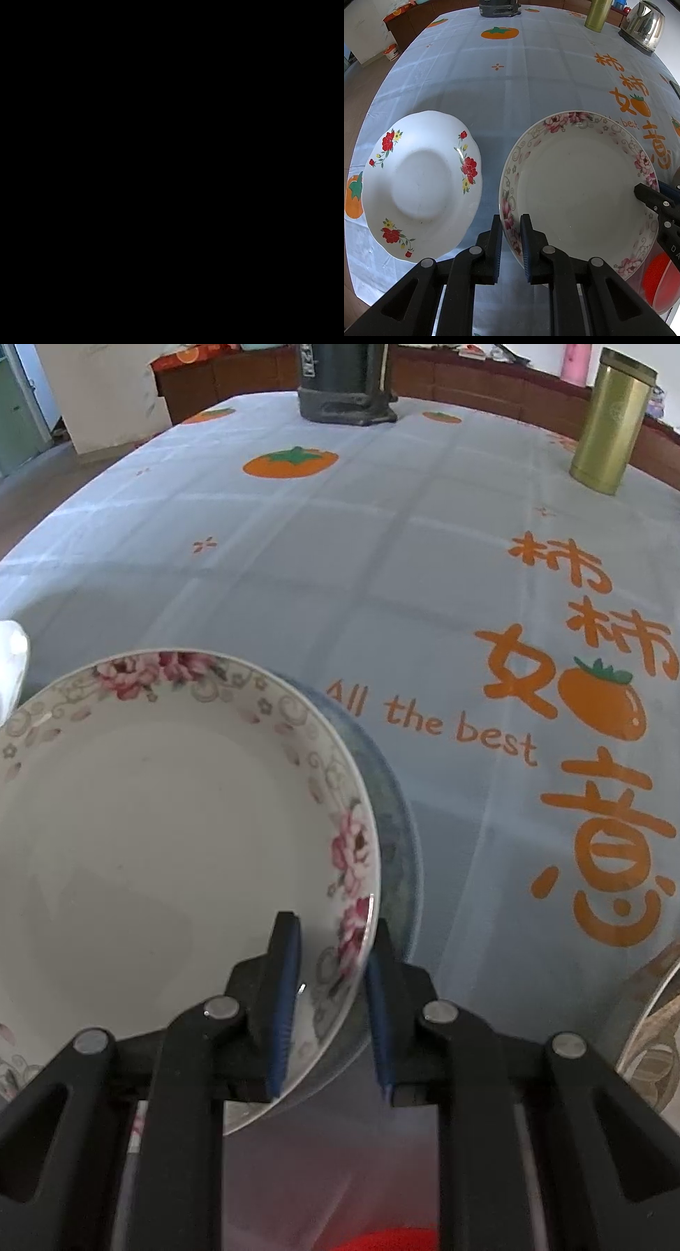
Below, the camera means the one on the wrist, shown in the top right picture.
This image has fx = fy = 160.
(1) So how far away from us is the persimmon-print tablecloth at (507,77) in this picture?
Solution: Depth: 221mm.
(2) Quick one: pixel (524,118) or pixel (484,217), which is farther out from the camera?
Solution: Pixel (524,118), I'd say.
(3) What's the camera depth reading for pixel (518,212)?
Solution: Depth: 131mm.
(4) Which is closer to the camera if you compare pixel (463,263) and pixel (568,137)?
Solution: Pixel (463,263) is the nearer one.
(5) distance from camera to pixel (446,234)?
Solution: 141mm, roughly.
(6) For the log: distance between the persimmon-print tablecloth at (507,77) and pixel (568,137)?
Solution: Somewhere around 143mm.
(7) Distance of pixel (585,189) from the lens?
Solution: Estimated at 147mm.
